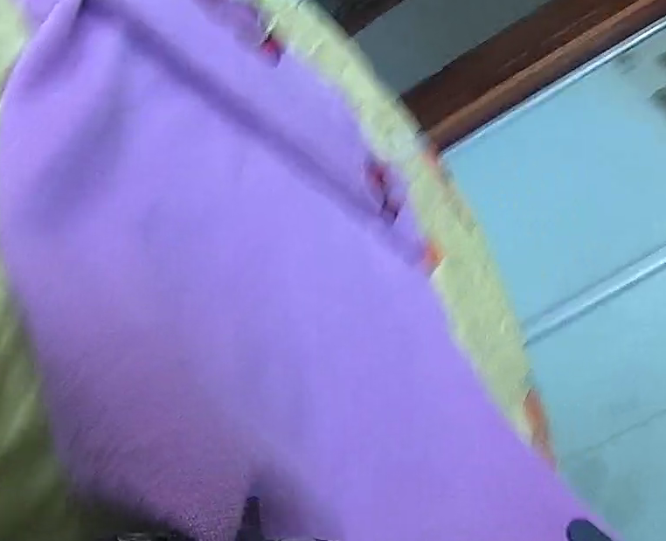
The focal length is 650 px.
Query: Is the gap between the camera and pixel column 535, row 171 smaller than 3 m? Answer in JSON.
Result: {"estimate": true}
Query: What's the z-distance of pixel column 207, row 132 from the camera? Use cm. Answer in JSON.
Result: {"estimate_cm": 35}
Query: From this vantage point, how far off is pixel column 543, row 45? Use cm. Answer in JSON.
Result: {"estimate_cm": 254}
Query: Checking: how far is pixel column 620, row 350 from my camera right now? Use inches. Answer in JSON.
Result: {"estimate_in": 43}
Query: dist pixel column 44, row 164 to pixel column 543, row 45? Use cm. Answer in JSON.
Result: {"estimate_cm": 270}
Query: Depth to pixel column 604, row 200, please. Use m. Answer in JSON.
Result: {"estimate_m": 1.36}
